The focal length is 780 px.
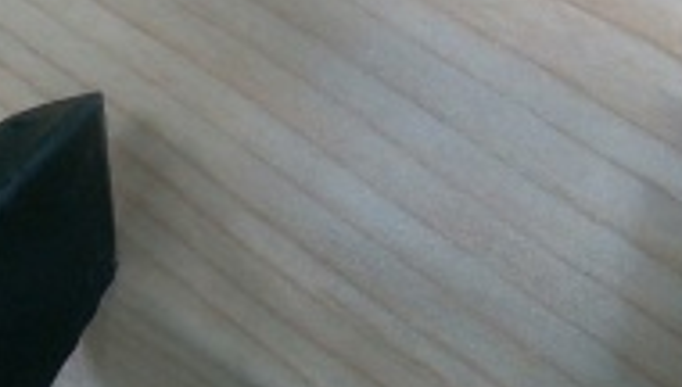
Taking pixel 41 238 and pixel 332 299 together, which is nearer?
pixel 41 238

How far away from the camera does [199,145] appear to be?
0.109m

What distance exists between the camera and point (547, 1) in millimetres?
118

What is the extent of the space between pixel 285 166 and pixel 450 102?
25 millimetres

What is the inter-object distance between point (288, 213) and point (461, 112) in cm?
2.8

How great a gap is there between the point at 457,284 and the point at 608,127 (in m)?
0.032

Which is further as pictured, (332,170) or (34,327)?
(332,170)

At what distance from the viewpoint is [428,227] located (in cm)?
10.5

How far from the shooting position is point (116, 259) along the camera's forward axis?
104mm

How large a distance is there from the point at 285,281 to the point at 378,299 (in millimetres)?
12

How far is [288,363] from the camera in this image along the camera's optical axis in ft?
0.323

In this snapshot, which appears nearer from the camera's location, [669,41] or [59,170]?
[59,170]

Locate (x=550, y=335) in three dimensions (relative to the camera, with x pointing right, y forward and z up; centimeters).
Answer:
(2.6, 9.9, -1.7)

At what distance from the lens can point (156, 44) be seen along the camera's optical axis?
0.378ft

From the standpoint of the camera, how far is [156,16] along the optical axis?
117mm

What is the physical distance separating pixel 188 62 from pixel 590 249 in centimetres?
6.2

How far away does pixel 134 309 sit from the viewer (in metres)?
0.101

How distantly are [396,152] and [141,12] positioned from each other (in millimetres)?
45

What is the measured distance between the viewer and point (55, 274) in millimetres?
77

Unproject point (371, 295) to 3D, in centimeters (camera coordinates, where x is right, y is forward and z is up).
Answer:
(0.4, 10.1, -1.3)

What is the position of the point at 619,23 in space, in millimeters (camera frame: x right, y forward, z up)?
(42, 116, 26)
